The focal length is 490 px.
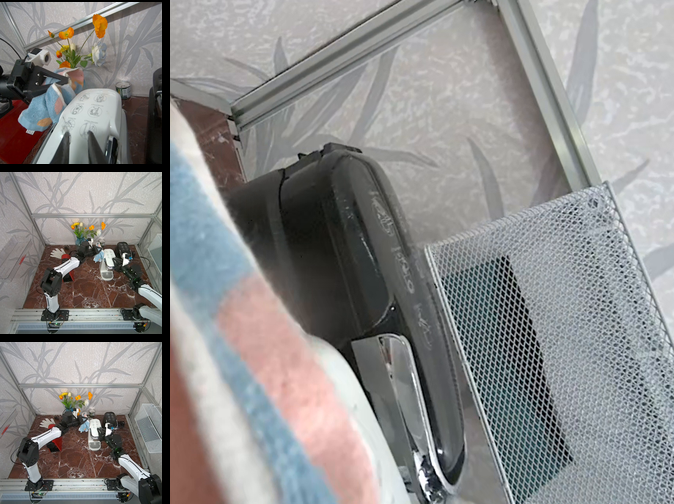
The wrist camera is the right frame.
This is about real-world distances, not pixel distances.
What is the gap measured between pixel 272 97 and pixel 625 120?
1.421 feet

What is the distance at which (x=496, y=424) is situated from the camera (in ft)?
1.79

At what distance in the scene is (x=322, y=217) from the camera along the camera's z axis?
26.5cm

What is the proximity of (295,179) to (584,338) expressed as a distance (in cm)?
42.6

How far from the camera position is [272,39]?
0.59 meters

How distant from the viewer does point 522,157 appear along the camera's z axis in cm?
64.1

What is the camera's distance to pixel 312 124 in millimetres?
694

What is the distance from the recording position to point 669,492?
595 mm

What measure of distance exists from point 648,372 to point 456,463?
357 millimetres

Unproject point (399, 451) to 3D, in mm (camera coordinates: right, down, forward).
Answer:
(-14, 96, 264)

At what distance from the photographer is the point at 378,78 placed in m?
0.67

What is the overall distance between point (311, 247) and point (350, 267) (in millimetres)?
24

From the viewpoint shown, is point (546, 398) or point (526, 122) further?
point (526, 122)

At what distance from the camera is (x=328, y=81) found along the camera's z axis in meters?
0.68

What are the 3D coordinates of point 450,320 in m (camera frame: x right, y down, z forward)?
(0.023, 0.066, 0.546)

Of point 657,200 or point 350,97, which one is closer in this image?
point 657,200

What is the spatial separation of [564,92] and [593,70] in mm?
50

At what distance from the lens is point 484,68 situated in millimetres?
644

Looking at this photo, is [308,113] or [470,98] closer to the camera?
[470,98]

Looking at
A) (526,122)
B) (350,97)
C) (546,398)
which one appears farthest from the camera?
(350,97)

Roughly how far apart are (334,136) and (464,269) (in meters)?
0.26

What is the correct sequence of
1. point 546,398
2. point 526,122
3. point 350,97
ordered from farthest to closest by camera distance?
point 350,97 → point 526,122 → point 546,398

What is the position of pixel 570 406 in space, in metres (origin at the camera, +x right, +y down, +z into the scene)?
(0.151, 0.158, 0.616)
